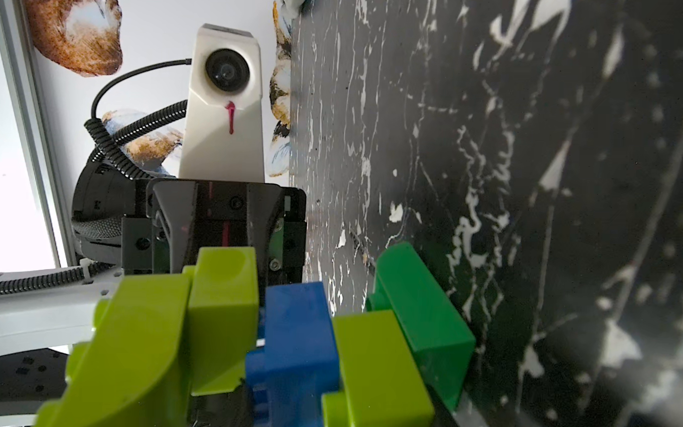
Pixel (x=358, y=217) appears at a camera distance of 18cm.
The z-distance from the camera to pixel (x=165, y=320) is 8cm.
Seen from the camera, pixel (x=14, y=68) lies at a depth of 54cm.
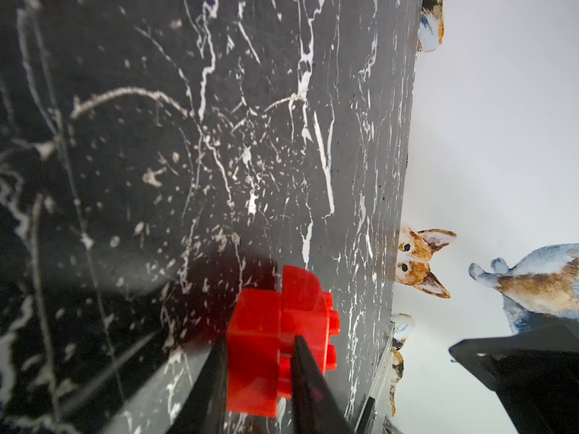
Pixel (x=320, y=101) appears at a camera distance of 16cm.
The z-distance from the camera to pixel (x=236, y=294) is 11cm.
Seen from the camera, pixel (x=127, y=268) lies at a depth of 7cm.
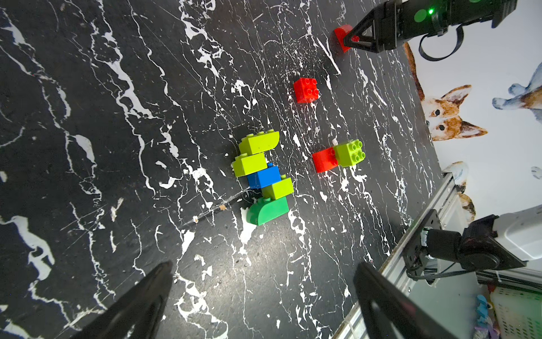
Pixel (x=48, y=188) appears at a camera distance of 16cm.
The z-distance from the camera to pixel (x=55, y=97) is 17cm.
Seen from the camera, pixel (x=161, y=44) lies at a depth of 22cm.
